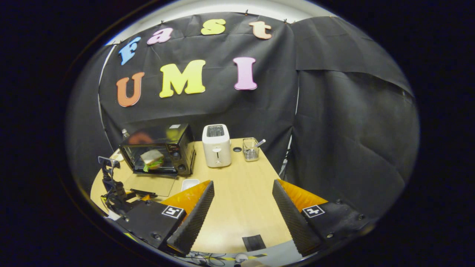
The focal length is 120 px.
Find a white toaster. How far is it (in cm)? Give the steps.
Pixel: (216, 141)
Edges: (203, 148), (230, 143)
Size in the image = √((230 − 203)² + (148 − 143)²) = 27 px
Physical size ≈ 12.3 cm
Depth = focal length × physical size / size in the image = 120 × 12.3 / 27 = 54.7 cm
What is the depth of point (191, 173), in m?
0.499
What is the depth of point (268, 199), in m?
0.372
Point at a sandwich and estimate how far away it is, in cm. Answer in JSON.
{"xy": [152, 158], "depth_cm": 42.2}
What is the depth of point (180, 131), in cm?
50.1
